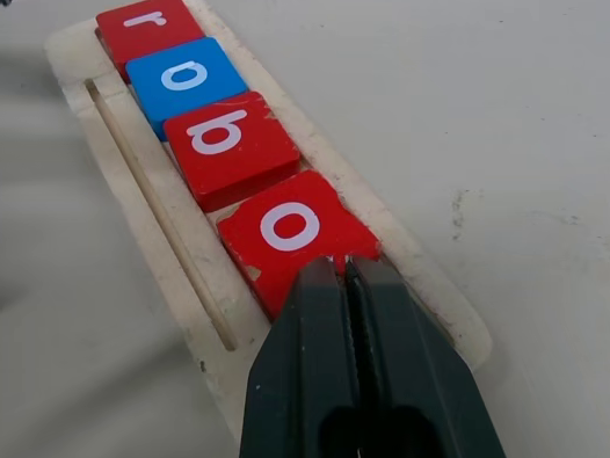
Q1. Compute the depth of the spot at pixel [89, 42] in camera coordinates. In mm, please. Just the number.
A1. 161

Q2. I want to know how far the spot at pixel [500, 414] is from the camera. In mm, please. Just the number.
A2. 99

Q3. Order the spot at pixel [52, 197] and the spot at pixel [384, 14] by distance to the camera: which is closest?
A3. spot at pixel [52, 197]

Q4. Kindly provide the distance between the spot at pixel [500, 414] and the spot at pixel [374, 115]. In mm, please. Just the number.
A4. 92

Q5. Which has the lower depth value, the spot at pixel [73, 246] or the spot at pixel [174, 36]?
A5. spot at pixel [73, 246]

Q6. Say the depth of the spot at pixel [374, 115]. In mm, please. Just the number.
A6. 146

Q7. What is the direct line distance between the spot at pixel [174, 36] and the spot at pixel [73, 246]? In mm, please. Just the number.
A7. 81

